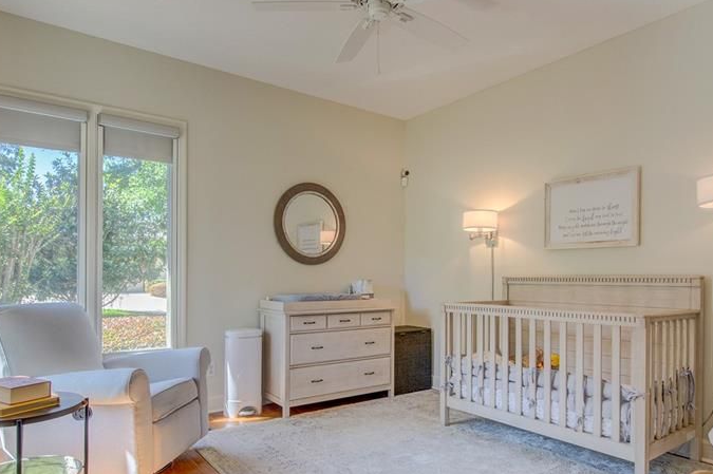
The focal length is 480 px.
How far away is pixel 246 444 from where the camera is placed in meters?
2.89

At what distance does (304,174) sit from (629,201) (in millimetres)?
2526

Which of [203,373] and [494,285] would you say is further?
[494,285]

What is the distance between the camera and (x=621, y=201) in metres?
3.21

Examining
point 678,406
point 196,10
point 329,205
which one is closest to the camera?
point 678,406

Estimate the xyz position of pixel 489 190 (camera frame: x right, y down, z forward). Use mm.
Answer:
(1127, -380, 4129)

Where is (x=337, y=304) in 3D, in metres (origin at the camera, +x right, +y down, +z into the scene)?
(-0.15, 0.55, 3.84)

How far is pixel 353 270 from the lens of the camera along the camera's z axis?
15.0 feet

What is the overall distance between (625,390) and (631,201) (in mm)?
1332

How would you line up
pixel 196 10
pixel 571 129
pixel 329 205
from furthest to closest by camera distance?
pixel 329 205
pixel 571 129
pixel 196 10

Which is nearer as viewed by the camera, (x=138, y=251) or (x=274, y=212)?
(x=138, y=251)

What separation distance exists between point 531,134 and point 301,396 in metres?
2.69

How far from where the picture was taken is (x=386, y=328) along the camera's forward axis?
13.4ft

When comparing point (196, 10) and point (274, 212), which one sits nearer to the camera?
point (196, 10)

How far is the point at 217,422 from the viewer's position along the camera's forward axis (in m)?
3.39

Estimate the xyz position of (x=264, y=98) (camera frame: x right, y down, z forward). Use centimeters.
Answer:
(-76, -113, 412)

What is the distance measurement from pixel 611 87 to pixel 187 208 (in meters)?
3.08

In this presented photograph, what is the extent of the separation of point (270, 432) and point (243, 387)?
0.51 meters

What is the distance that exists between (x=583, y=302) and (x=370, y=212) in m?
2.15

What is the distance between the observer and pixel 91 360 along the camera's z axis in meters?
2.65

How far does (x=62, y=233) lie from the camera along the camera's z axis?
3197mm

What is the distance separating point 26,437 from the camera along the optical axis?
220 centimetres

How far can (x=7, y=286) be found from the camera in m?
2.96
